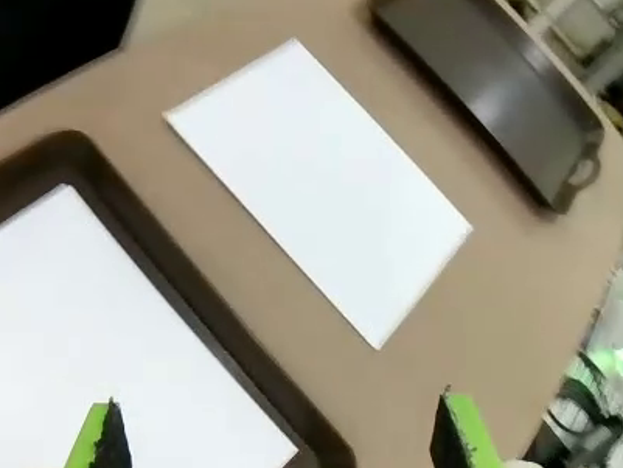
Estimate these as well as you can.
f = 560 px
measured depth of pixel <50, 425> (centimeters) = 37.0
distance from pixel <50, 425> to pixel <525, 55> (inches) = 33.5
